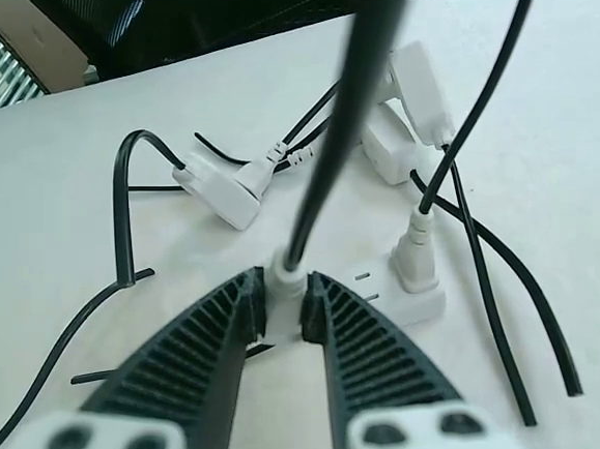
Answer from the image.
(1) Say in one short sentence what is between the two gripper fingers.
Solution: A white plug with a cord attached is between the gripper fingers.
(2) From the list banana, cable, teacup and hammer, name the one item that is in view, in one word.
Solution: Cable
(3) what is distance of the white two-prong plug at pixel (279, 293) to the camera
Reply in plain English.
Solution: The white two-prong plug at pixel (279, 293) lies at roughly 129 millimetres from the camera.
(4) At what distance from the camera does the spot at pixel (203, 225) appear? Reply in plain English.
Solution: In camera coordinates, the spot at pixel (203, 225) has a depth of 288 millimetres.
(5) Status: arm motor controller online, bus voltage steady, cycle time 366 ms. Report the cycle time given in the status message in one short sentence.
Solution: The cycle time is 366 ms.
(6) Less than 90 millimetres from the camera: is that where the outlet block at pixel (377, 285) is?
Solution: no
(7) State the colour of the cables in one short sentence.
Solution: The cables are black.
